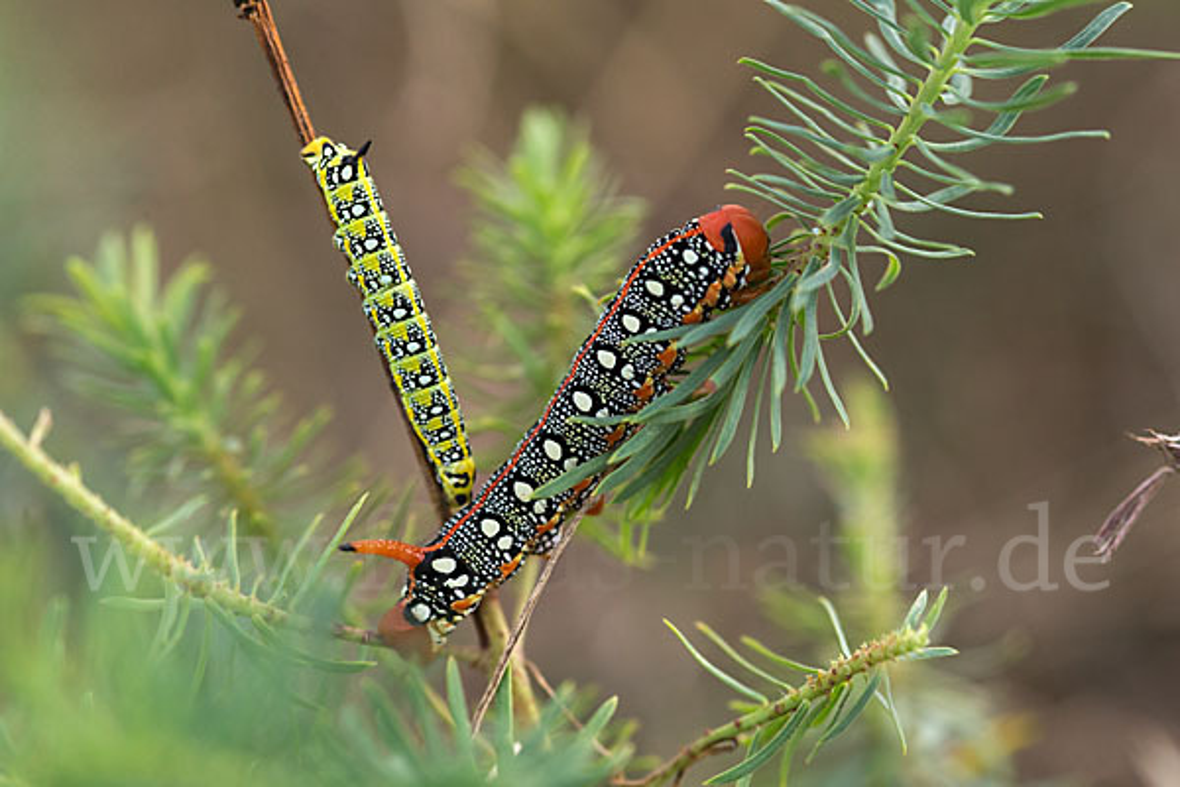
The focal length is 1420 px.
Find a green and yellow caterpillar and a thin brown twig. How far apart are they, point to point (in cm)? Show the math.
Green and yellow caterpillar: at (396, 309), depth ≈ 20.6 cm
Thin brown twig: at (522, 624), depth ≈ 17.4 cm
Gap across the image ≈ 4.5 cm
Depth gap = 20.6 − 17.4 = 3.2 cm
Straight-line distance = √(gap across the image² + depth gap²) = √(4.5² + 3.2²) = 5.5 cm
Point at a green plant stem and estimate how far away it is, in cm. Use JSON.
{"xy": [919, 109], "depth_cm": 16.0}
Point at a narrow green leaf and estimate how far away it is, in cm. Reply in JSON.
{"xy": [327, 553], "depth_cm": 16.1}
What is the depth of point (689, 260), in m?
0.196
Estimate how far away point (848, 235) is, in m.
0.167
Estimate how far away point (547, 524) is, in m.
0.204
